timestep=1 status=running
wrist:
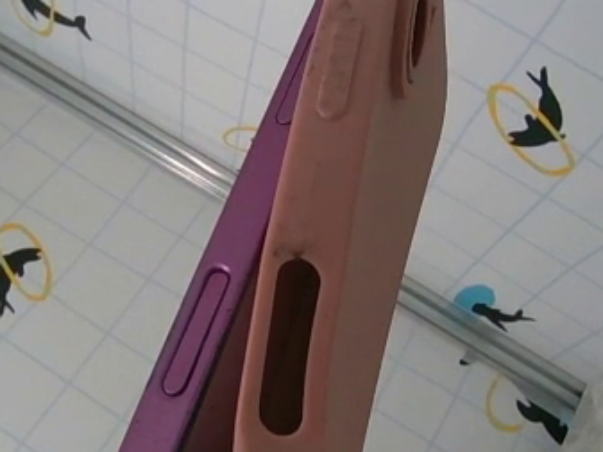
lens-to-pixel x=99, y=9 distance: 0.821 m
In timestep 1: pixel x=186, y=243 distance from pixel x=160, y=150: 0.132 m
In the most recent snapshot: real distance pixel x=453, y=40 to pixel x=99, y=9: 0.432 m
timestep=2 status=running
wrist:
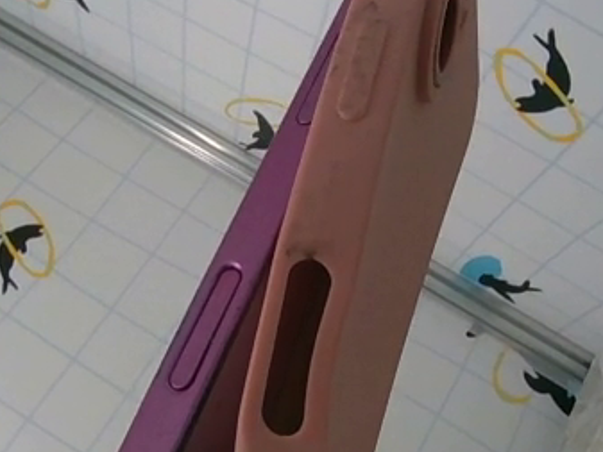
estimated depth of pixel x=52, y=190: 0.884 m
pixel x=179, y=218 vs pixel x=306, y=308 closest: Pixel x=306, y=308
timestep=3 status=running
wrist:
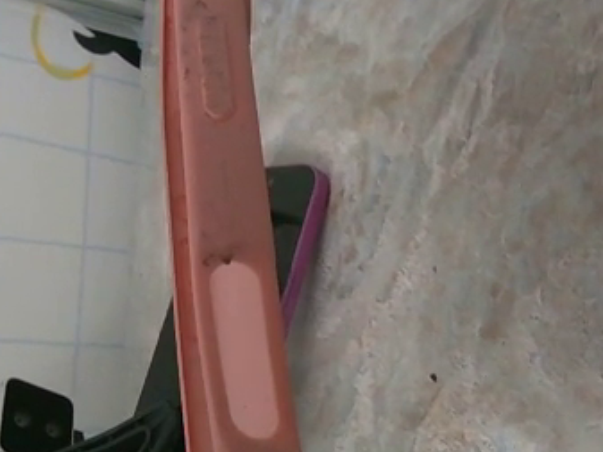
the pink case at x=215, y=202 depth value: 0.088 m
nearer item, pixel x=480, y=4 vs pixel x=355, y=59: Pixel x=480, y=4
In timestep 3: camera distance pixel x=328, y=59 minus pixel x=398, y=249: 0.064 m
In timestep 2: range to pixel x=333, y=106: 0.088 m
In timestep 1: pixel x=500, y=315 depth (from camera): 0.872 m
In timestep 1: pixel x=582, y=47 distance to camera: 0.550 m
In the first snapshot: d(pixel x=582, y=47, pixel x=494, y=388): 0.485 m
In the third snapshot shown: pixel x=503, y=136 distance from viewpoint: 0.205 m
